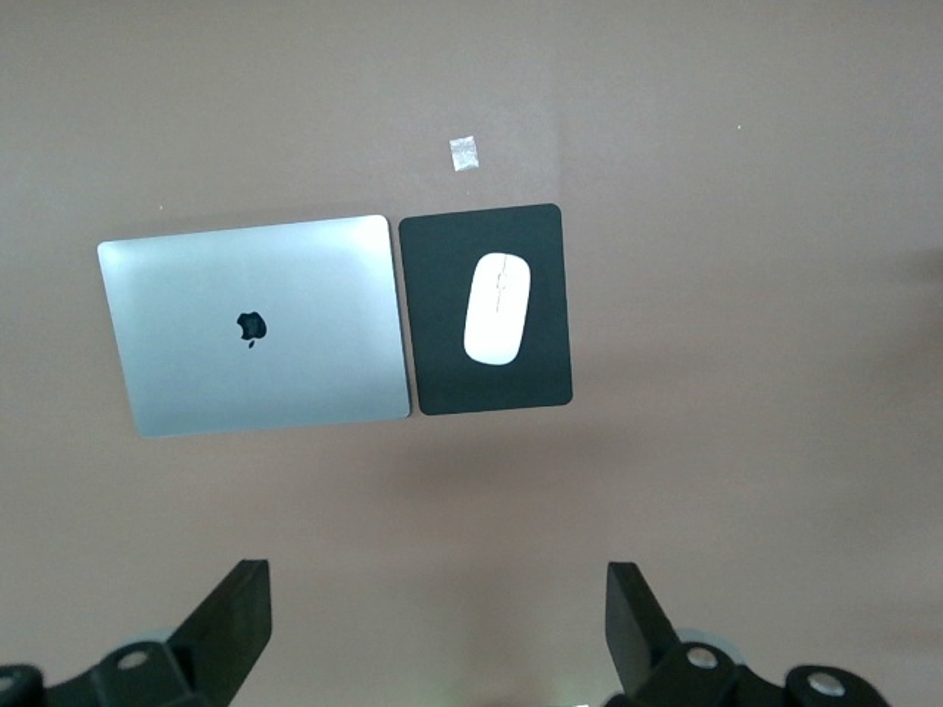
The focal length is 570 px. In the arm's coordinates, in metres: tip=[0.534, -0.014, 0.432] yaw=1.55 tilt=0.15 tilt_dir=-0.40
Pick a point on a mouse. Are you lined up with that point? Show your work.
Mouse: pixel (497, 307)
Going straight down, the gripper lands at: (488, 324)
Error right in the image ≈ 0.009 m
Error up in the image ≈ 0.018 m
Image right, in the arm's axes = (cos(yaw), sin(yaw)) = (cos(1.55), sin(1.55)) = (0.021, 1.000)
Image up, in the arm's axes = (-sin(yaw), cos(yaw)) = (-1.000, 0.021)
Move = error right · image right + error up · image up = 0.009 · (0.021, 1.000) + 0.018 · (-1.000, 0.021) = (-0.018, 0.009) m
New position = tip + move = (0.534, -0.014) + (-0.018, 0.009) = (0.516, -0.005) m
Length of the move = √((-0.018)² + 0.009²) = 0.02012 m
Lined up (within 0.02 m)? 0.02012 ≥ 0.02, so no
